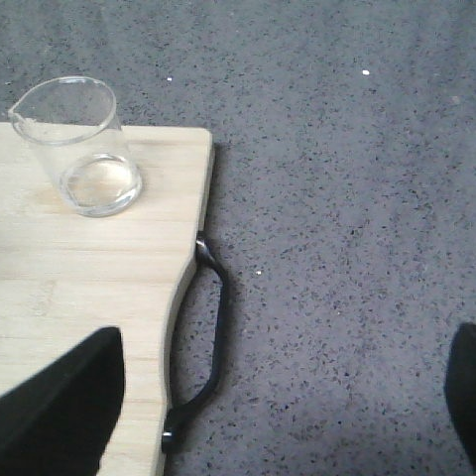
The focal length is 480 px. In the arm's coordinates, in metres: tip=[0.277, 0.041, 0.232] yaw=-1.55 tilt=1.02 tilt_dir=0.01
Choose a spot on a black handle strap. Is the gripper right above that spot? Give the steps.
Black handle strap: at (178, 416)
Spot straight below the gripper: (292, 471)
Offset right in the picture ≈ -0.049 m
Offset up in the picture ≈ 0.020 m
Picture right, in the arm's axes = (cos(yaw), sin(yaw)) = (cos(-1.55), sin(-1.55)) = (0.021, -1.000)
Picture up, in the arm's axes = (-sin(yaw), cos(yaw)) = (1.000, 0.021)
Move = offset right × picture right + offset up × picture up = -0.049 × (0.021, -1.000) + 0.020 × (1.000, 0.021) = (0.019, 0.049) m
Goal = tip + move = (0.277, 0.041) + (0.019, 0.049) = (0.296, 0.090) m
Distance to move = √(0.019² + 0.049²) = 0.053 m
Lined up (within 0.02 m)? 0.053 ≥ 0.02, so no
